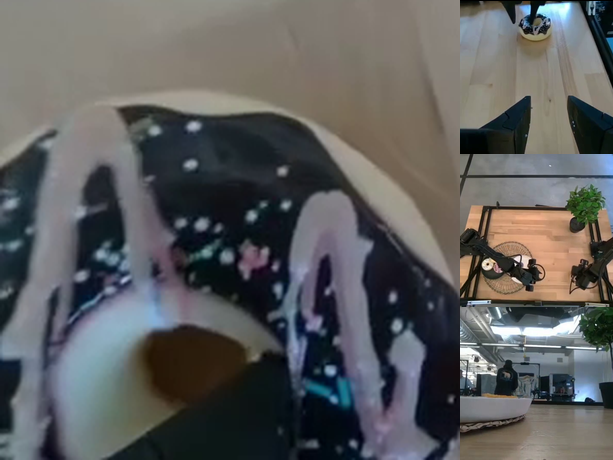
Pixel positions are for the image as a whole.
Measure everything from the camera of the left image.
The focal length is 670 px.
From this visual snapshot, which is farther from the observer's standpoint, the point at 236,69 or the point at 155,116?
the point at 236,69

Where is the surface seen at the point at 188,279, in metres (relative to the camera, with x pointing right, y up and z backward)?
(-0.005, -0.007, -0.091)

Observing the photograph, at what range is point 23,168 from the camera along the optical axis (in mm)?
97

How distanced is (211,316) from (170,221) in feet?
0.045

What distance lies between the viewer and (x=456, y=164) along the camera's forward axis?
4.58 inches

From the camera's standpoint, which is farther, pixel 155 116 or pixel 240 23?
pixel 240 23

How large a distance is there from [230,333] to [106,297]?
17 millimetres

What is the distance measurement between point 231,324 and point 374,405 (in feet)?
0.076

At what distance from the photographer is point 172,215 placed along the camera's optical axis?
9.0 centimetres

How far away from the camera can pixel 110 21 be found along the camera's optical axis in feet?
0.400

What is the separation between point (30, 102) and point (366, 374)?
76mm

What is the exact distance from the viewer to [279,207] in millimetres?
89

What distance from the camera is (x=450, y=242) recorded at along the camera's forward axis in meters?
0.119

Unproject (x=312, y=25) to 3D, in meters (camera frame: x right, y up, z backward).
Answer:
(0.014, 0.035, -0.116)

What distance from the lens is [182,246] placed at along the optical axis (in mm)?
90

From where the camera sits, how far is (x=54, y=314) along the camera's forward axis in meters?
0.094
